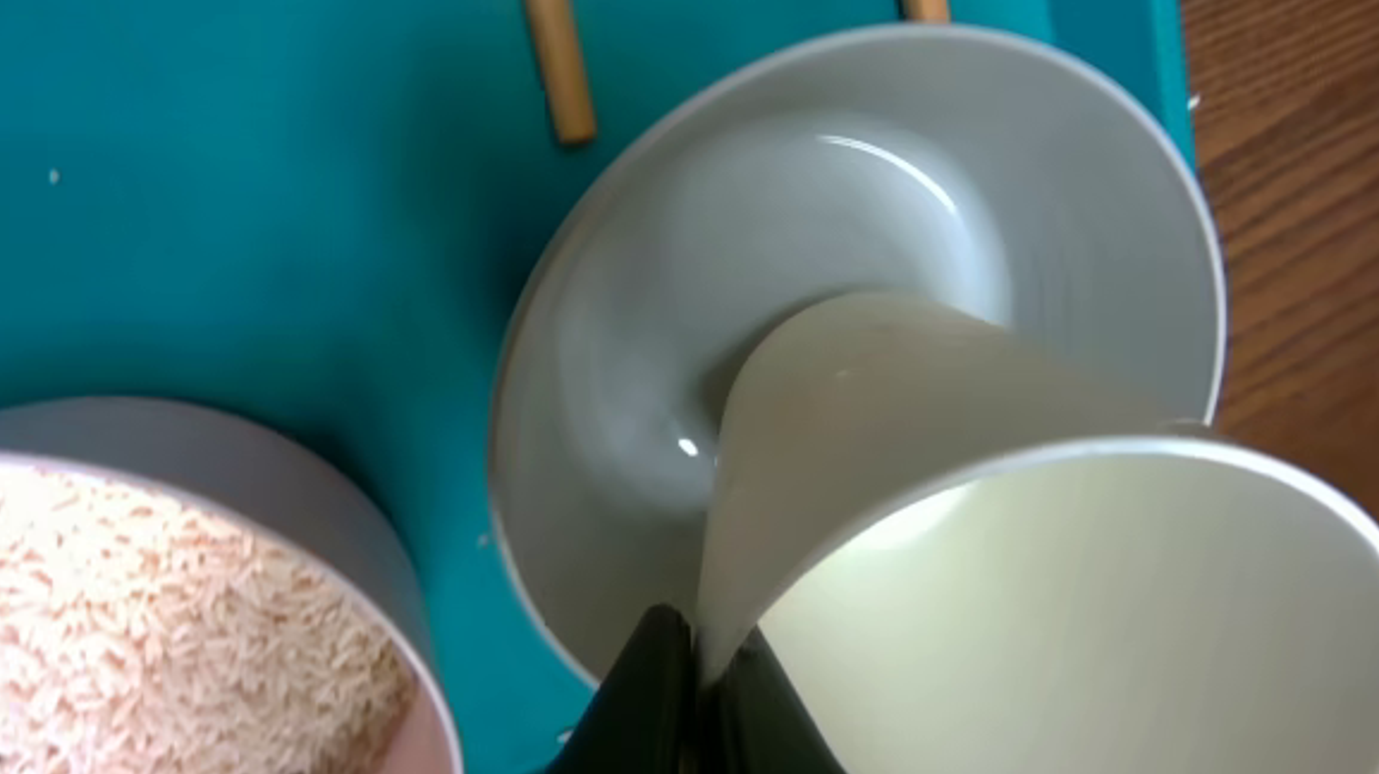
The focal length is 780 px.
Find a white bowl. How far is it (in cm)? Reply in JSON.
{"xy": [923, 161], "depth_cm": 14.0}
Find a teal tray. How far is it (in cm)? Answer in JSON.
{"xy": [259, 187], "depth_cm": 13.2}
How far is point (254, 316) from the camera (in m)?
0.14
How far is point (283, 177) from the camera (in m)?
0.13
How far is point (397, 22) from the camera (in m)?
0.13
